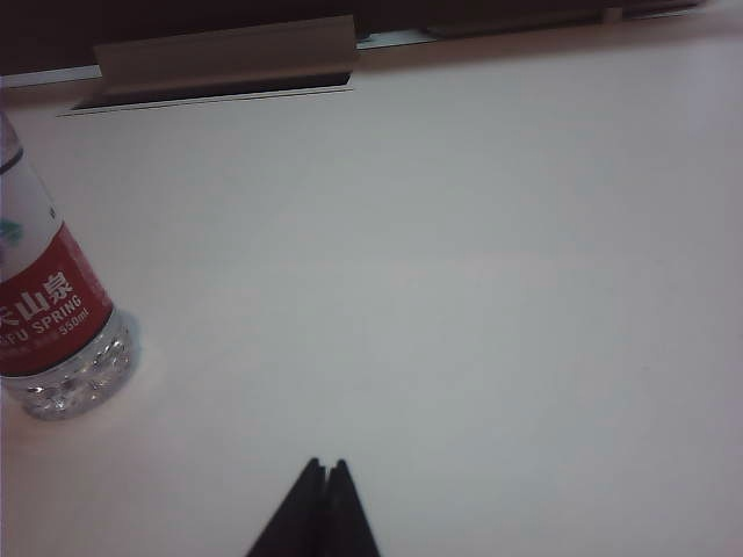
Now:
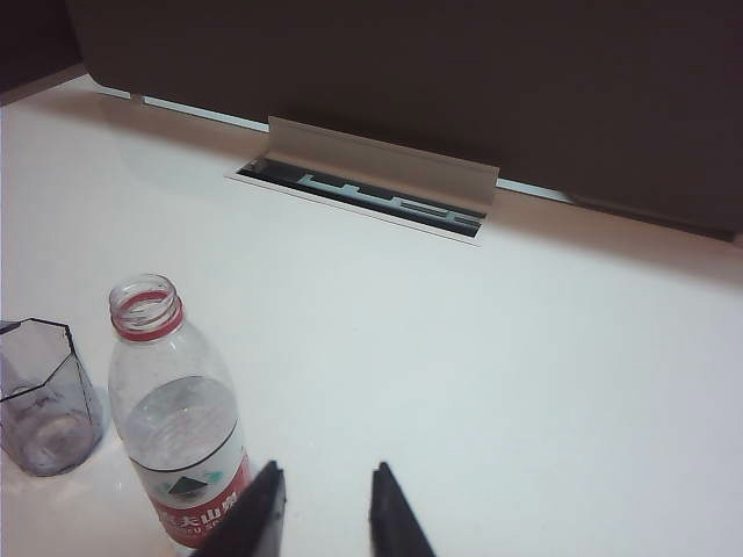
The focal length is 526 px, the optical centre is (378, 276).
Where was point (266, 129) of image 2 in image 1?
[98, 72]
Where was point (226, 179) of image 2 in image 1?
[60, 117]
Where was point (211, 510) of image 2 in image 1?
[28, 293]
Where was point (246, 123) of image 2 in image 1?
[75, 73]
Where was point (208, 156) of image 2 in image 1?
[36, 109]
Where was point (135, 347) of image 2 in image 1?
out of view
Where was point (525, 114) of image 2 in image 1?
out of view
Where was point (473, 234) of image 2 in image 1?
[343, 83]
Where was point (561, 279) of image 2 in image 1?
[443, 87]
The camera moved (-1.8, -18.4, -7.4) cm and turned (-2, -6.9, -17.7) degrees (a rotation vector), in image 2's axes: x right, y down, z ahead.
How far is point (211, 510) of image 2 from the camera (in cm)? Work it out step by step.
Match in image 1: (28, 293)
Lens distortion: small
Corrected for the turn = (28, 293) rotated by (2, 6.9, 17.7) degrees = (124, 183)
Shift in y = 183 - 510 = -327 px
Pixels from centre = 183 - 276 = -93 px
Depth = (focal length × move down - pixels from centre × move ahead) / shift = (526 × (-18.4) - (-93) × (-7.4)) / (-327) = (-9678.4 - 688.2) / (-327) = -10366.6 / (-327) = 31.7 cm
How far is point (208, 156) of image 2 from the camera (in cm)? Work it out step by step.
Match in image 1: (36, 109)
Lens distortion: small
Corrected for the turn = (36, 109) rotated by (2, 6.9, 17.7) degrees = (180, 17)
Shift in y = 17 - 156 = -139 px
Pixels from centre = 17 - 276 = -259 px
Depth = (focal length × move down - pixels from centre × move ahead) / shift = (526 × (-18.4) - (-259) × (-7.4)) / (-139) = (-9678.4 - 1916.6) / (-139) = -11595 / (-139) = 83.4 cm
